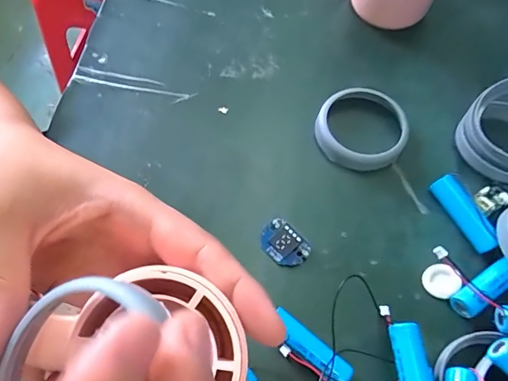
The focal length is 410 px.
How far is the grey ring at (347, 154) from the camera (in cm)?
27.0
